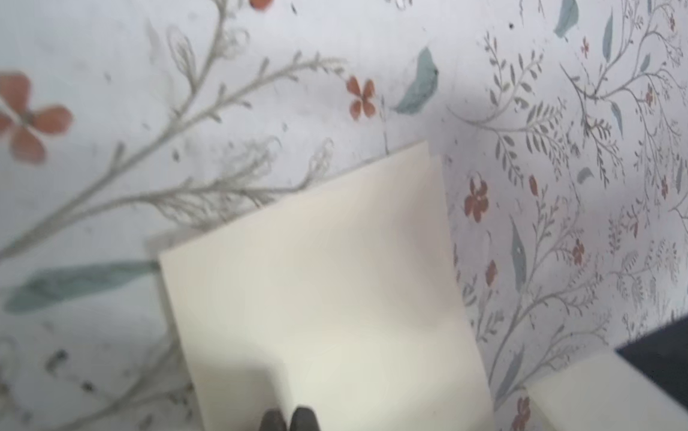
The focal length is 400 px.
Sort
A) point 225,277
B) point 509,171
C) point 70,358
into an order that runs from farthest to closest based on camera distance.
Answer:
point 509,171 → point 225,277 → point 70,358

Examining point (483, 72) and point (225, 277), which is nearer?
point (225, 277)

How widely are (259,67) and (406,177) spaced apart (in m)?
0.059

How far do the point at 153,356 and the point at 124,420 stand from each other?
0.039 ft

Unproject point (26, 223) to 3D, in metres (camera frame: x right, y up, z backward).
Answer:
(-0.054, -0.001, -0.062)

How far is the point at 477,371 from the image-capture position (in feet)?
0.537

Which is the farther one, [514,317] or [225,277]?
[514,317]

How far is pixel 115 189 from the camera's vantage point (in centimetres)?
7.1

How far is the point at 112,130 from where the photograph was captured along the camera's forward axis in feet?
0.232

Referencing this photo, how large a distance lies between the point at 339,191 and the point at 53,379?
0.075 m

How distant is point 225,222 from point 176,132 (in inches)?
0.83

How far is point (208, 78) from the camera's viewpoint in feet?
0.275

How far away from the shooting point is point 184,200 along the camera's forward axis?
0.081m

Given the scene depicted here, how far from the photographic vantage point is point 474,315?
0.536ft

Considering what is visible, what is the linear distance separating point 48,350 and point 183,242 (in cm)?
2.9

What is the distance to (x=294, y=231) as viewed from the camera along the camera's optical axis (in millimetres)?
101

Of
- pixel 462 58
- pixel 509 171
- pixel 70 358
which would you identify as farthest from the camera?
pixel 509 171

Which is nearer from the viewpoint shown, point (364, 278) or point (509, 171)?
point (364, 278)

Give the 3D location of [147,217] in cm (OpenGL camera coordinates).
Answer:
(-4.0, 0.0, -7.6)

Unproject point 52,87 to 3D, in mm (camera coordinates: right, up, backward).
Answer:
(-51, 21, -64)

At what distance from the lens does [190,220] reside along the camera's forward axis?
0.270ft

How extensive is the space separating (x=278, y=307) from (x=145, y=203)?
0.131ft

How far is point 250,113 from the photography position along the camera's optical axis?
0.091 meters
